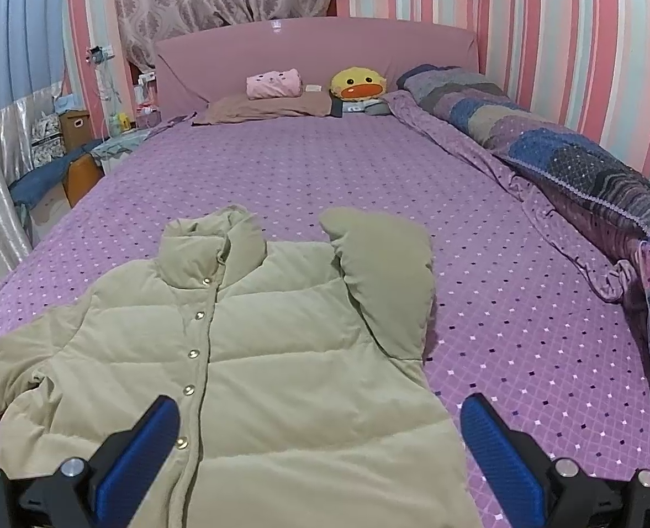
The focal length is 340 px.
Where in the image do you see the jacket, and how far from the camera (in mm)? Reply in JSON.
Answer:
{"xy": [263, 375], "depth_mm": 383}

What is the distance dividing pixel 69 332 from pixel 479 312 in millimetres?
680

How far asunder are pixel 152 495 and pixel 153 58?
2.308 m

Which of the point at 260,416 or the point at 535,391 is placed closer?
the point at 260,416

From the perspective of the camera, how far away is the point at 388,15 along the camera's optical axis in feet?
5.628

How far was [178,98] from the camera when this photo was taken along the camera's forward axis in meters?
1.812

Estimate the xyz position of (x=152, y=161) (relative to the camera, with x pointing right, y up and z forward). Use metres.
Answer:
(-0.673, 0.420, 1.187)

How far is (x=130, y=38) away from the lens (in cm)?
156.2

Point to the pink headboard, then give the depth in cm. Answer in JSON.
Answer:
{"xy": [318, 49], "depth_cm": 172.4}

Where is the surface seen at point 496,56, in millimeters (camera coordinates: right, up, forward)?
(1020, 1279, 1586)

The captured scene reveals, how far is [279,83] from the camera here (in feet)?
5.525

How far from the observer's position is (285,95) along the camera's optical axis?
172.0 centimetres

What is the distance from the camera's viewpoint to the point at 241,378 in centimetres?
37.7

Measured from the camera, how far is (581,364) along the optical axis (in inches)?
16.19

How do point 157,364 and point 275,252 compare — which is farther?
point 275,252

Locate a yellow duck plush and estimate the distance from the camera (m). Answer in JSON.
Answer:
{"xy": [358, 84], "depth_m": 1.678}

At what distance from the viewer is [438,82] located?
150.8 cm

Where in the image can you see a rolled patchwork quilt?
(621, 181)

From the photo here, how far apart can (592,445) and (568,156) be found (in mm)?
713

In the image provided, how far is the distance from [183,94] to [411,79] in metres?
1.349
